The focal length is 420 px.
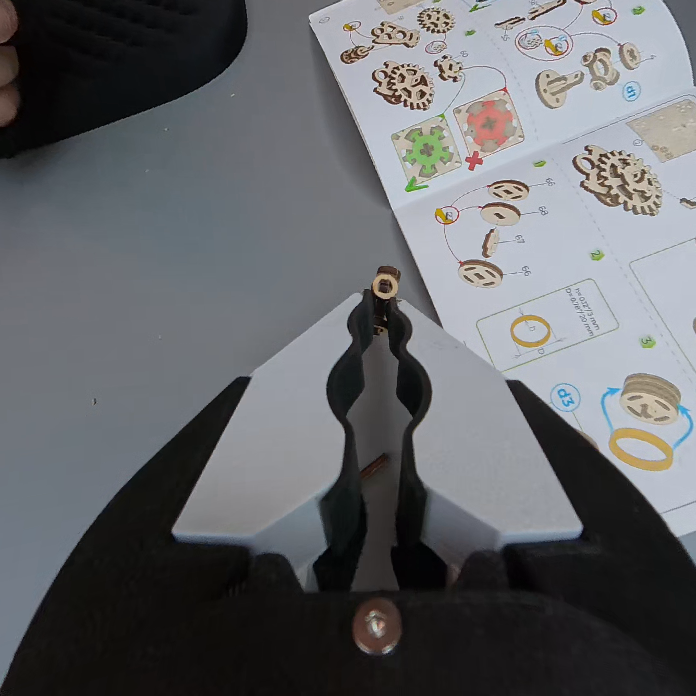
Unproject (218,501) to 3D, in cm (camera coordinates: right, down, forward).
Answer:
(-2.1, 2.5, 7.2)

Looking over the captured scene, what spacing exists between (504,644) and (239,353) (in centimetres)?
15.4

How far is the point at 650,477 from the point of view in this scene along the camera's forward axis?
0.423ft

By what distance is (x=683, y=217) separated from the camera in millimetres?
148

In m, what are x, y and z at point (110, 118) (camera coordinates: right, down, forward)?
(-0.137, -0.135, 0.255)

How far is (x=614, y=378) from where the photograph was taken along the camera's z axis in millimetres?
140

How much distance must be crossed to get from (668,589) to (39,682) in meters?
0.079

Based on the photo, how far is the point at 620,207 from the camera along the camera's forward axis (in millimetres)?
156

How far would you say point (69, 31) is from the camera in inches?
10.40

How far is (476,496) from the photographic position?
0.069 metres

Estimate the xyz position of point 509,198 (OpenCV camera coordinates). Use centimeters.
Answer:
(6.9, -6.3, 16.9)

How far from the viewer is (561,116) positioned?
0.561 feet

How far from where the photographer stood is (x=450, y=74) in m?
0.180

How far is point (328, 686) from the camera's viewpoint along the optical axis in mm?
47
